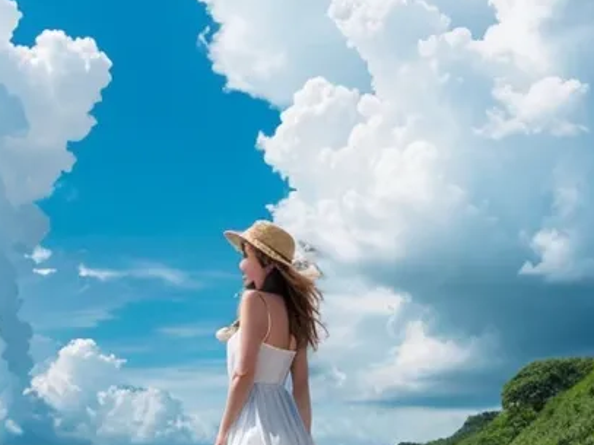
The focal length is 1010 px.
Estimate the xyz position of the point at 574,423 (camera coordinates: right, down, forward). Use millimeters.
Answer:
(12526, 9100, 45434)

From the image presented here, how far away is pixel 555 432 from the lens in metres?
46.8

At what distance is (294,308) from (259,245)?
1.11 feet

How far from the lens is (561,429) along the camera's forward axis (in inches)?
1826

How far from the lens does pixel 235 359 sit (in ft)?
14.6

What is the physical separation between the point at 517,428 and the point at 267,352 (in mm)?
62108

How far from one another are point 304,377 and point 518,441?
51946mm

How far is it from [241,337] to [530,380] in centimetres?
6521

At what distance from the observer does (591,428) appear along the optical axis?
1671 inches

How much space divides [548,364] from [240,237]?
65.8m

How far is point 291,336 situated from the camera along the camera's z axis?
14.9 ft

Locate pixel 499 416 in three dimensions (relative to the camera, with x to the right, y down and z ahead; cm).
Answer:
(1393, 1333, 6908)

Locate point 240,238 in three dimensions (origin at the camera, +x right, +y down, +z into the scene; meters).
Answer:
(-0.26, 0.07, 4.59)

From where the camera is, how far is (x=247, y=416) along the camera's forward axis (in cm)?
444

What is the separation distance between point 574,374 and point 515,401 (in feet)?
14.1

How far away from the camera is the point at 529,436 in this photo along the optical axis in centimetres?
5232

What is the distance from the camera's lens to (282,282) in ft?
14.9

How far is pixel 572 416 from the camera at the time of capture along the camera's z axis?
47.6 meters
